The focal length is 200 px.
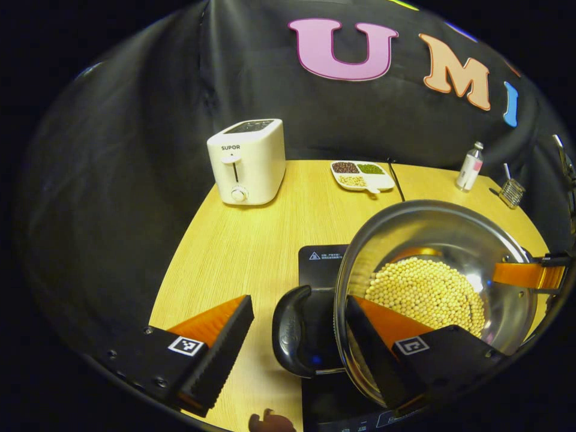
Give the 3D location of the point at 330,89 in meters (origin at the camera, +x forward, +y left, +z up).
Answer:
(0.437, -0.117, 0.425)

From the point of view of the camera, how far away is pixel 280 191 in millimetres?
442

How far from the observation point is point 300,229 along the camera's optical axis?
338 millimetres

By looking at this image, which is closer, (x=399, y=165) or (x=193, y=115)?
(x=193, y=115)

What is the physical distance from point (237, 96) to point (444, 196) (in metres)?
0.690

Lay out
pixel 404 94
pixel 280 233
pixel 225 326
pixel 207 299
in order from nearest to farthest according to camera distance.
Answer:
pixel 225 326 → pixel 207 299 → pixel 280 233 → pixel 404 94

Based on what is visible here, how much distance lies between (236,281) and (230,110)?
55.5 centimetres

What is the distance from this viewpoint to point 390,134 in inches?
19.80

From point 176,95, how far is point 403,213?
60.7cm

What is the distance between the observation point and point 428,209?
6.86 inches

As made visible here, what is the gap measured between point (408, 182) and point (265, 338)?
1.759ft

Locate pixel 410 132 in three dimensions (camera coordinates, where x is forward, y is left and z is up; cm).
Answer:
(47.7, -39.4, 31.6)

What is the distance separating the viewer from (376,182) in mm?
429

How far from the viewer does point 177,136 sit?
426 millimetres

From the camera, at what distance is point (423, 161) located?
53.7 cm

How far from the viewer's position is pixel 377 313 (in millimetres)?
104

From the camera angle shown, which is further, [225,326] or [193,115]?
[193,115]

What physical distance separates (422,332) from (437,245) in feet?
0.583

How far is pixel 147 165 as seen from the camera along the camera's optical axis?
356 millimetres

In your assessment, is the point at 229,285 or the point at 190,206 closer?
the point at 229,285

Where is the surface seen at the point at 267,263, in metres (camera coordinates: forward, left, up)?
(0.283, 0.031, -0.082)

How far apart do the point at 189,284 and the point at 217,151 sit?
259 mm

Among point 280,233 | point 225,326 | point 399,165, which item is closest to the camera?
point 225,326
